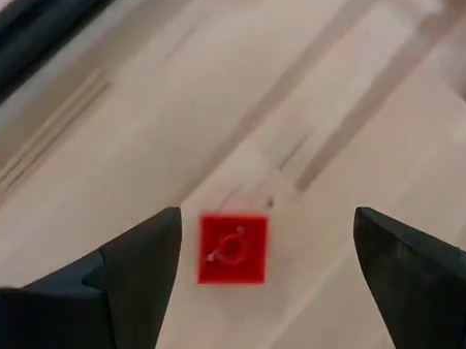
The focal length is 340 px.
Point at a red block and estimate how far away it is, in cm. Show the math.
Position in the image: (234, 248)
Edge pixels: (231, 283), (233, 213)
Size in the image = √((233 − 231)² + (283 − 213)²) = 70 px
Actual size ≈ 3.6 cm
Distance from the camera = focal length × actual size ÷ size in the image = 340 × 3.6 ÷ 70 = 17.5 cm
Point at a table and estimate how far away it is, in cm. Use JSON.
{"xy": [394, 132], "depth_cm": 19.2}
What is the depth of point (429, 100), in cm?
19.6
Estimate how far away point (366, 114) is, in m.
0.189
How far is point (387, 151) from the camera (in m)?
0.191
